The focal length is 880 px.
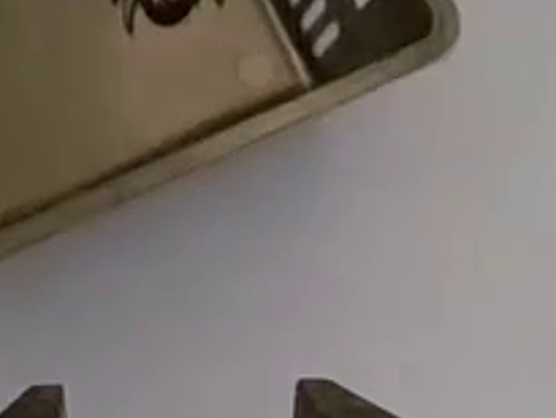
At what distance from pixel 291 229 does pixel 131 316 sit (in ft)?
0.15

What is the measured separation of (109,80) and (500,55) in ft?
0.32

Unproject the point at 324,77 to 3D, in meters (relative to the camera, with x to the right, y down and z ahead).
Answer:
(0.010, -0.030, 0.218)

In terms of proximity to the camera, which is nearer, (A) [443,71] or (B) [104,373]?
(B) [104,373]

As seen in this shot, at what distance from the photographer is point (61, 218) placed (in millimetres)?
162

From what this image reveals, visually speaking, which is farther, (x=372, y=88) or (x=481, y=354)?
(x=481, y=354)

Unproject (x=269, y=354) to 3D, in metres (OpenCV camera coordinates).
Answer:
(-0.002, 0.035, 0.217)

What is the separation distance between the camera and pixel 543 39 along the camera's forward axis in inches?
9.41

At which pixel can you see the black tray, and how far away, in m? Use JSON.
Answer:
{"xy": [1, 44], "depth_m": 0.218}

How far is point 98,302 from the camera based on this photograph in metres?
0.21

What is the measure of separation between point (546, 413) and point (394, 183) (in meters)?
0.07

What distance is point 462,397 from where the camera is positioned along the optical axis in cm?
22.2

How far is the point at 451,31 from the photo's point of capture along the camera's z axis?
17.5 cm

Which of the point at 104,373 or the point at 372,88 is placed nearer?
the point at 372,88

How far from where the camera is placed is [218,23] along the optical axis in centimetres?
22.6

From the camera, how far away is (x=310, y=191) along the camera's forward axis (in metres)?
0.23

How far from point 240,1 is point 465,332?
0.10m

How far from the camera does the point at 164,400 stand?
0.694 feet
